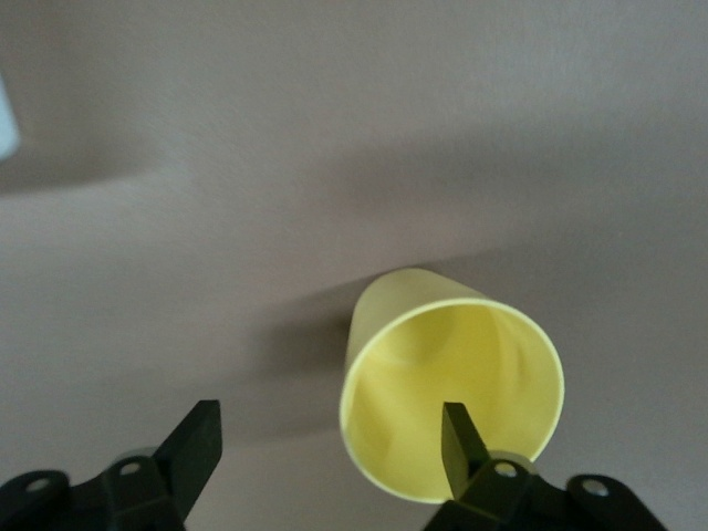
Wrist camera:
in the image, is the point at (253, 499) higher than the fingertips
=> no
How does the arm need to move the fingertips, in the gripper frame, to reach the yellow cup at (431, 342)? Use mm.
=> right by 48 / up by 20 / forward by 58
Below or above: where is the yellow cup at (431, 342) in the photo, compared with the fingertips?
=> above
